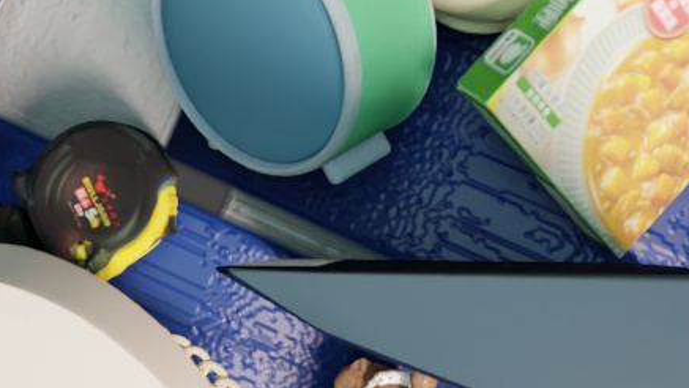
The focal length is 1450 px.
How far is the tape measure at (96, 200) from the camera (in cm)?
67.6
